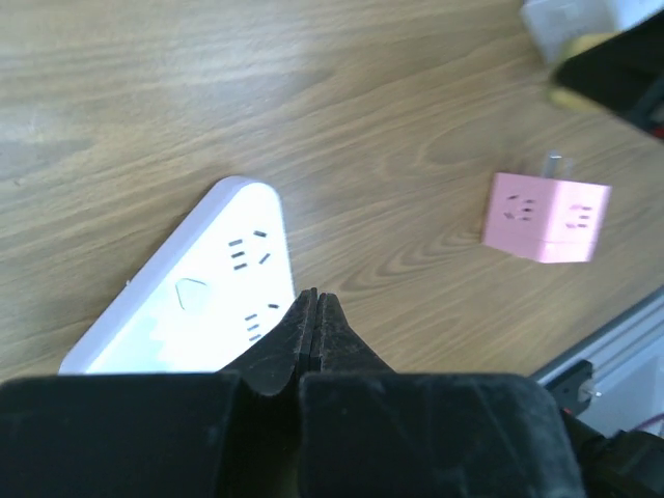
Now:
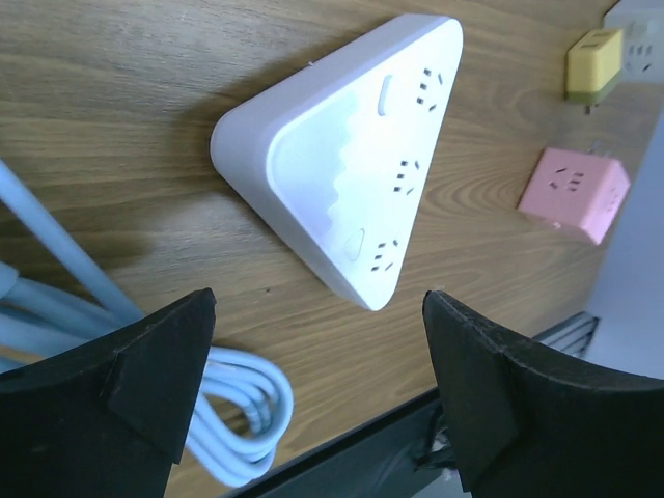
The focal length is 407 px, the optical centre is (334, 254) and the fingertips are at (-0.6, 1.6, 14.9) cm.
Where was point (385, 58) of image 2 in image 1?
[171, 268]
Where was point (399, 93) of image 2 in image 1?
[205, 280]
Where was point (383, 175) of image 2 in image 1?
[227, 339]
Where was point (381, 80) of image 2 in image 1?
[173, 288]
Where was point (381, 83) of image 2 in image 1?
[174, 290]
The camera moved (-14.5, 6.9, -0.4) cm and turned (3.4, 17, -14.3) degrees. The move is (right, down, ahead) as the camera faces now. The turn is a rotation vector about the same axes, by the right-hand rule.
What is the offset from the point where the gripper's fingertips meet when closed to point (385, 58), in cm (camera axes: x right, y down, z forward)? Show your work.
Match in image 1: (171, 268)
Lens distortion: small
Without the rotation = (171, 268) rotated by (-3.4, -17, 14.3) degrees = (6, 232)
Parallax in x = 6 - 385 = -379 px
Pixels from centre = 6 - 334 = -328 px
Depth = (focal length * move right - pixels from centre * move ahead) / parallax = (407 * (-14.5) - (-328) * (-0.4)) / (-379) = (-5901.5 - 131.2) / (-379) = -6032.7 / (-379) = 15.9 cm
Right of the camera = (x - centre x) * depth / focal length = (385 - 334) * 15.9 / 407 = 2.0 cm
Down from the camera = (y - centre y) * depth / focal length = (58 - 254) * 15.9 / 407 = -7.7 cm
From the fingertips = (right, down, depth) - fingertips = (2.0, -7.7, 15.9) - (-0.6, 1.6, 14.9) = (2.6, -9.3, 1.0) cm
Between the fingers? no
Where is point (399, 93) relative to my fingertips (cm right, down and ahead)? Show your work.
Match in image 1: (205, 280)
Lens distortion: small
Without the rotation = (205, 280) rotated by (-3.4, -17, 14.3) degrees = (48, 256)
Parallax in x = 48 - 399 = -351 px
Pixels from centre = 48 - 334 = -286 px
Depth = (focal length * move right - pixels from centre * move ahead) / parallax = (407 * (-14.5) - (-286) * (-0.4)) / (-351) = (-5901.5 - 114.4) / (-351) = -6015.9 / (-351) = 17.1 cm
Right of the camera = (x - centre x) * depth / focal length = (399 - 334) * 17.1 / 407 = 2.7 cm
Down from the camera = (y - centre y) * depth / focal length = (93 - 254) * 17.1 / 407 = -6.8 cm
From the fingertips = (right, down, depth) - fingertips = (2.7, -6.8, 17.1) - (-0.6, 1.6, 14.9) = (3.3, -8.4, 2.2) cm
Between the fingers? no
